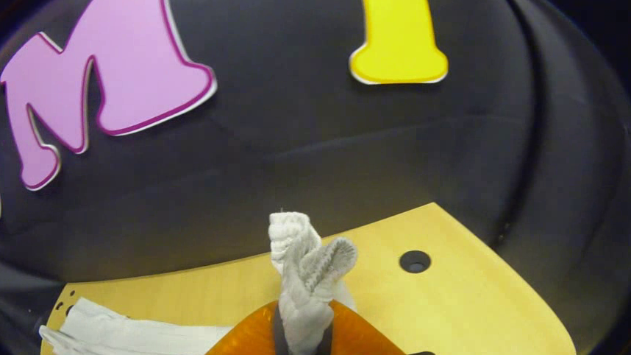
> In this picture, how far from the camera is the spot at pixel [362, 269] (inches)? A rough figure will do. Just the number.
15
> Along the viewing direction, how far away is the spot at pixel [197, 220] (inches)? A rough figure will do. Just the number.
15
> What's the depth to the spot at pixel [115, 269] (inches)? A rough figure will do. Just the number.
14
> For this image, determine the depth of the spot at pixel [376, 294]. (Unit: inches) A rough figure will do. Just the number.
13
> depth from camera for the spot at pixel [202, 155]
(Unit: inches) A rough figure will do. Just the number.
13
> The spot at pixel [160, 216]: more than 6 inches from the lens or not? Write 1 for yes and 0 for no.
1
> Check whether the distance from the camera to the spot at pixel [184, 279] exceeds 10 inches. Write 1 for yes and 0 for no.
1
